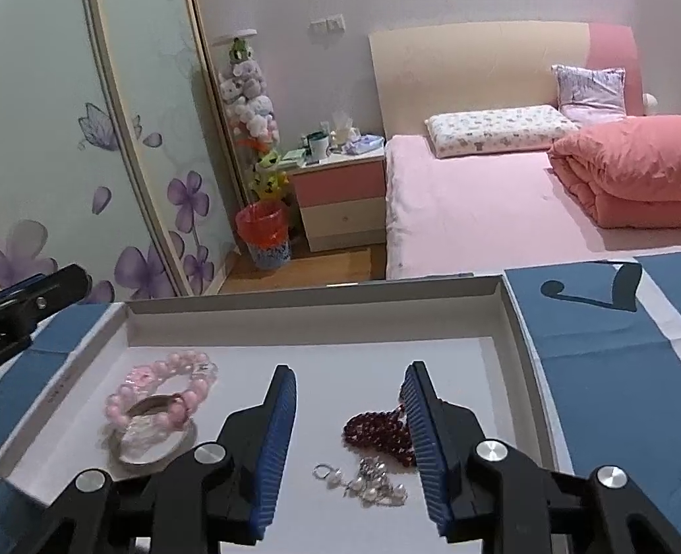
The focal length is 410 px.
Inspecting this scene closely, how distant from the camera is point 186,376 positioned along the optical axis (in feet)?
0.951

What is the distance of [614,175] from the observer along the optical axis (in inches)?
32.80

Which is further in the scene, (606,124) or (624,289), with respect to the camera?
(606,124)

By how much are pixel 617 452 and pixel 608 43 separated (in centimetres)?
228.3

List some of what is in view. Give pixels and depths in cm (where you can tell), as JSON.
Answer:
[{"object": "dark red bead bracelet", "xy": [375, 429]}, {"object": "shallow white tray", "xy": [517, 347], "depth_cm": 22.6}, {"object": "silver bangle", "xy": [154, 456]}, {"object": "pink bead bracelet", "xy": [161, 374]}]

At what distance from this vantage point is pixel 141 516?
0.062m

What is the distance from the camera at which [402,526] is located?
165 mm

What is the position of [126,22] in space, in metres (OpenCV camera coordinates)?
(-0.889, -1.041, 1.260)

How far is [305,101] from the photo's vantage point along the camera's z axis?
2.031 m

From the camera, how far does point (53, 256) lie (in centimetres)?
99.6

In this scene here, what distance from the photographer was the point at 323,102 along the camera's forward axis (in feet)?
6.638

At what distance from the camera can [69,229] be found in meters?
1.076

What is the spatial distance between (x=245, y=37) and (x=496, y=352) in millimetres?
2053

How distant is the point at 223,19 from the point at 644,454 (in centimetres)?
237.4

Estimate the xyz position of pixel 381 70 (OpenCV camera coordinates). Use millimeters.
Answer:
(200, -1029, 1847)

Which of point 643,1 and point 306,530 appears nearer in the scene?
point 306,530

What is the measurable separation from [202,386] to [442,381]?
16.3 centimetres

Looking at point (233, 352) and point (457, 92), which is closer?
point (233, 352)
